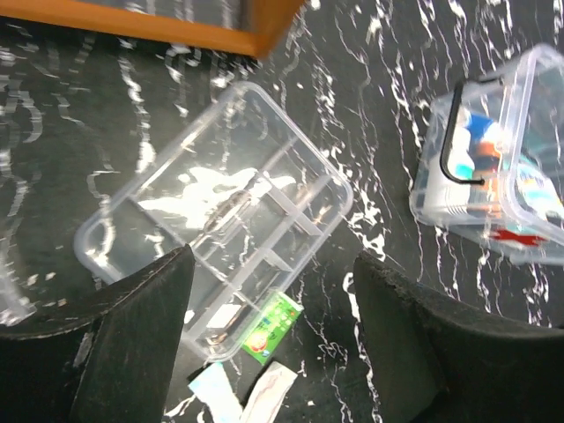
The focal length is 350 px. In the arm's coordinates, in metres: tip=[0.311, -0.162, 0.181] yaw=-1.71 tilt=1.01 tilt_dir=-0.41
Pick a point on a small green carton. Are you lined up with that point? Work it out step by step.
Small green carton: at (283, 310)
Going straight down, the gripper lands at: (200, 250)
Offset right in the image ≈ 0.071 m
Offset up in the image ≈ -0.053 m
Image right, in the arm's axes = (cos(yaw), sin(yaw)) = (cos(-1.71), sin(-1.71)) = (-0.139, -0.990)
Image up, in the arm's axes = (-sin(yaw), cos(yaw)) = (0.990, -0.139)
Move = offset right × image right + offset up × image up = 0.071 × (-0.139, -0.990) + (-0.053) × (0.990, -0.139) = (-0.062, -0.063) m
Target = tip + move = (0.311, -0.162) + (-0.062, -0.063) = (0.249, -0.225) m
Distance to move = √((-0.062)² + (-0.063)²) = 0.088 m
Lined up (within 0.02 m)? 0.088 ≥ 0.02, so no
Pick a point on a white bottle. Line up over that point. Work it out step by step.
White bottle: at (447, 197)
Going straight down, the gripper lands at: (200, 250)
Offset right in the image ≈ 0.241 m
Offset up in the image ≈ 0.054 m
Image right, in the arm's axes = (cos(yaw), sin(yaw)) = (cos(-1.71), sin(-1.71)) = (-0.139, -0.990)
Image up, in the arm's axes = (-sin(yaw), cos(yaw)) = (0.990, -0.139)
Move = offset right × image right + offset up × image up = 0.241 × (-0.139, -0.990) + 0.054 × (0.990, -0.139) = (0.020, -0.246) m
Target = tip + move = (0.311, -0.162) + (0.020, -0.246) = (0.331, -0.408) m
Distance to move = √(0.020² + (-0.246)²) = 0.247 m
Already lined up (within 0.02 m)? 0.247 ≥ 0.02, so no
